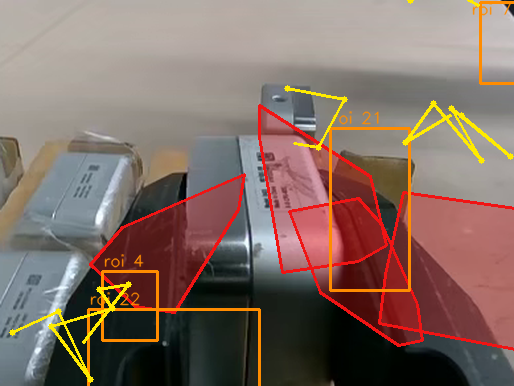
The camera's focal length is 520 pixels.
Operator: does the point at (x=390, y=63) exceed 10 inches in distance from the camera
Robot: yes
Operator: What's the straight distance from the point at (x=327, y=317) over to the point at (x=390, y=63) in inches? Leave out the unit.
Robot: 12.9
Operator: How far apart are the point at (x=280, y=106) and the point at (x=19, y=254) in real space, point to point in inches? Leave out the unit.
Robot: 5.0
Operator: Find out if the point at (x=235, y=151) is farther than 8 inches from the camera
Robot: no
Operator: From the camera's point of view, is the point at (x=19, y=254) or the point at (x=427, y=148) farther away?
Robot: point at (x=427, y=148)
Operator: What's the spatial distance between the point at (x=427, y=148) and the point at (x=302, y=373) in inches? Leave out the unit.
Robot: 8.5
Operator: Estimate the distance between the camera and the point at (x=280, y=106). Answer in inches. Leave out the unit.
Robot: 8.6
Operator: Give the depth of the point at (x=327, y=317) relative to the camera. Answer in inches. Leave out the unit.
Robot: 2.9
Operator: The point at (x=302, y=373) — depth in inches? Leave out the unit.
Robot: 3.1
